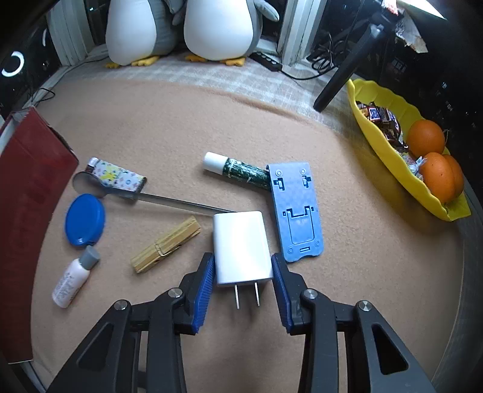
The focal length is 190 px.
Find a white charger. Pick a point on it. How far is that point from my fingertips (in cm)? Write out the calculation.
Where the fingertips would meet: pixel (243, 262), depth ≈ 12.9 cm
White charger: pixel (242, 254), depth ≈ 11.3 cm
Forward = object depth - fingertip depth = 11.3 - 12.9 = -1.6 cm
Right of the fingertips ≈ -0.1 cm
Down from the fingertips ≈ -1.0 cm
Distance = √(forward² + right² + down²) = √((-1.6)² + (-0.1)² + (-1.0)²) = 1.9 cm
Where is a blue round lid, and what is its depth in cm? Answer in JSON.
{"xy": [86, 214], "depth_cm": 12.4}
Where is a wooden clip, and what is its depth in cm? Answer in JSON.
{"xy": [170, 242], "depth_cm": 12.6}
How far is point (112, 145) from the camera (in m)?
0.17
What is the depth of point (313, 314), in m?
0.06
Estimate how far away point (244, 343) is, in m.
0.12
